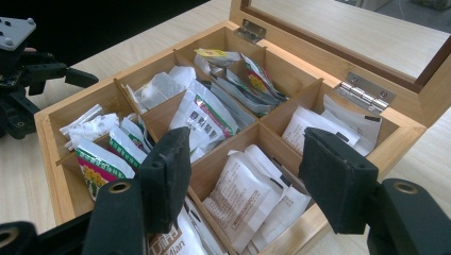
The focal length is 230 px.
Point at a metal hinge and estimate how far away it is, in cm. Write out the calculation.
Location: (251, 32)
Endpoints: (247, 40), (255, 24)
Span in pixels = √((255 − 247)² + (40 − 24)²) = 18 px
Actual span ≈ 2.0 cm
Distance from the camera = focal length × actual span ÷ span in pixels = 230 × 2.0 ÷ 18 = 25.6 cm
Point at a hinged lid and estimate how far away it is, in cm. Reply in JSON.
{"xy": [348, 39], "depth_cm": 35.0}
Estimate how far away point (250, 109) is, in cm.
18.5
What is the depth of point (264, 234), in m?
0.158
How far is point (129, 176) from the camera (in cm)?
16.0
